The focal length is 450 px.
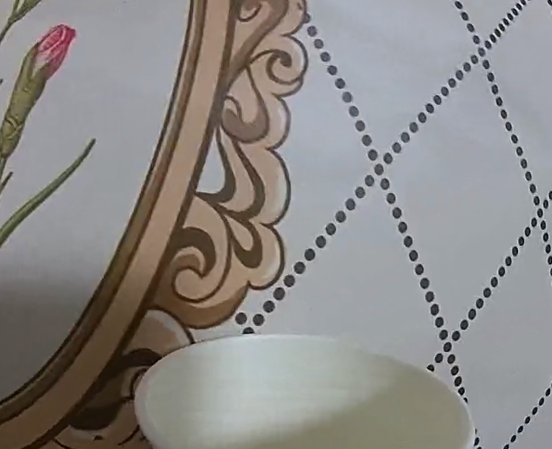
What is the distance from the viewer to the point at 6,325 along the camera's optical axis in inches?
4.58

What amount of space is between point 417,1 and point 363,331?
123mm

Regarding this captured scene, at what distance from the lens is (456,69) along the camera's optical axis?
148 mm

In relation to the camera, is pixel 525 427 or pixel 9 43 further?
pixel 525 427

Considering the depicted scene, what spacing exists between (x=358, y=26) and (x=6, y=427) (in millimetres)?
176

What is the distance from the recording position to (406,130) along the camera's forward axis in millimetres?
143

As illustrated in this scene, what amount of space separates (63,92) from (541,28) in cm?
18.7

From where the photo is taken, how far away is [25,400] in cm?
11.7

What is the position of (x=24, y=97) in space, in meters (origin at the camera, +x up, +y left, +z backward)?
(0.044, 0.076, -0.118)

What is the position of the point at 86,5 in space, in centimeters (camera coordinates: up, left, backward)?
(7.4, 6.0, -12.2)

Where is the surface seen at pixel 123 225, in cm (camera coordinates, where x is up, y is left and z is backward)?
(0.1, 4.4, -12.5)

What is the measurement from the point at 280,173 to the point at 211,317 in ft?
0.157

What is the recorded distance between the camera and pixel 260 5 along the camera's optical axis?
133mm

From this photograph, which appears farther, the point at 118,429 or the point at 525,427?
the point at 525,427

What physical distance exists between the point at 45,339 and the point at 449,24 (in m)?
0.175

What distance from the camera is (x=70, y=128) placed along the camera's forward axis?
0.122 metres

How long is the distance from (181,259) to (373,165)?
6.7 centimetres

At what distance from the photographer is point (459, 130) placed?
0.148m

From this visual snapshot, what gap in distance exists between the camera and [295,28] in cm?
13.6

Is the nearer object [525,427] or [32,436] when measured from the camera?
[32,436]

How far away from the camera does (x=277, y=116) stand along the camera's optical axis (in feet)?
0.440
